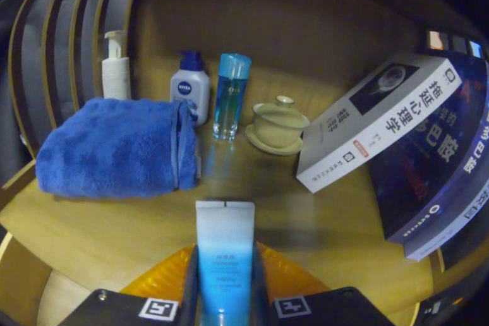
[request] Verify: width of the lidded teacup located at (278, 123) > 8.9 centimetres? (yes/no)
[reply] No
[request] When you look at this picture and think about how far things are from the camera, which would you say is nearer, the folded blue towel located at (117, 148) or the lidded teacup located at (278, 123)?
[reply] The folded blue towel
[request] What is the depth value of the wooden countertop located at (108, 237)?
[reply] 14.9 centimetres
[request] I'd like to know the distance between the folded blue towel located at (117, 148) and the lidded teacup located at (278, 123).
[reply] 18.2 centimetres
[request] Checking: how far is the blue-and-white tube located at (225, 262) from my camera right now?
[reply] 11.8 centimetres
